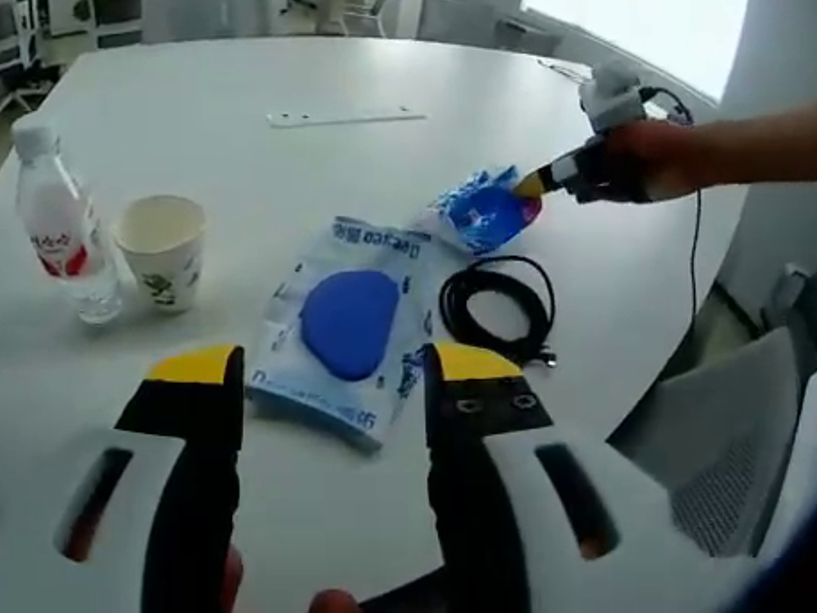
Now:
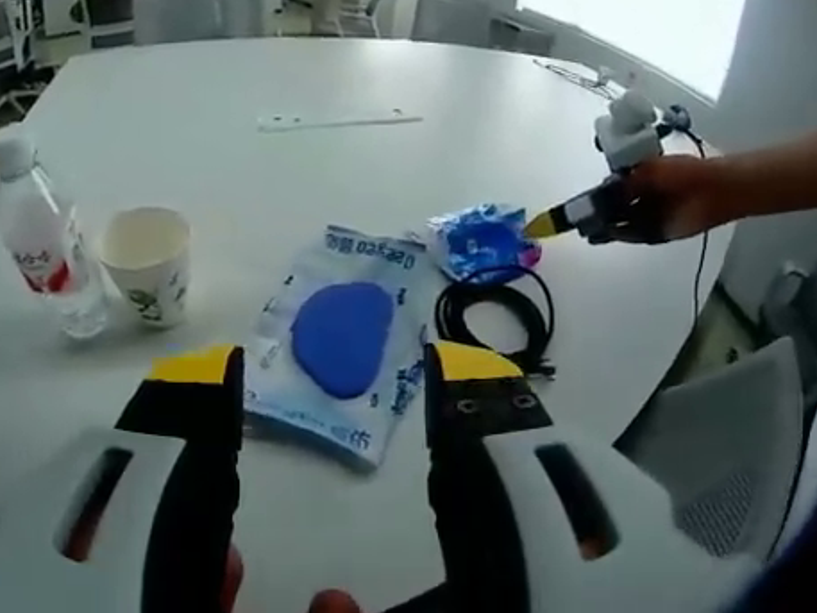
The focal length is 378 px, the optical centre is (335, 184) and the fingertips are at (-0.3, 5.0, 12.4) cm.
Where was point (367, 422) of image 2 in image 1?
[373, 403]
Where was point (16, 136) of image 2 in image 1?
[38, 124]
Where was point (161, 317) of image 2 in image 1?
[175, 301]
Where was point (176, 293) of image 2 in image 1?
[189, 278]
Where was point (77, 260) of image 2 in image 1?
[95, 244]
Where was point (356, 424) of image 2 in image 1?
[362, 405]
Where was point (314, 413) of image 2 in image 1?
[321, 393]
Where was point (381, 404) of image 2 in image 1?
[387, 386]
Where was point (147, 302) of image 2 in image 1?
[161, 287]
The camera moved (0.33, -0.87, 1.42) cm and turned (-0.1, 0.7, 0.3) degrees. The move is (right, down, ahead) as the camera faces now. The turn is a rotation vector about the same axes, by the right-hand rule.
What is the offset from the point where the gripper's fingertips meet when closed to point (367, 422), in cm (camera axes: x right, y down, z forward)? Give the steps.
Match in image 1: (373, 403)
Lens distortion: too large to triangulate
Depth ~ 21.8 cm
Right of the camera ~ 2.1 cm
Down from the camera ~ 16.1 cm
Offset = (right, down, depth) - fingertips = (2.1, 16.1, 21.8) - (-0.3, 5.0, 12.4) = (2.4, 11.1, 9.4) cm
Would the fingertips close on that exact spot? no
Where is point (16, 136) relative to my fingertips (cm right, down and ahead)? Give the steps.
Match in image 1: (38, 124)
Lens distortion: too large to triangulate
Depth ~ 16.4 cm
Right of the camera ~ -19.0 cm
Down from the camera ~ -2.8 cm
Offset = (right, down, depth) - fingertips = (-19.0, -2.8, 16.4) - (-0.3, 5.0, 12.4) = (-18.7, -7.8, 4.0) cm
Would the fingertips close on that exact spot? no
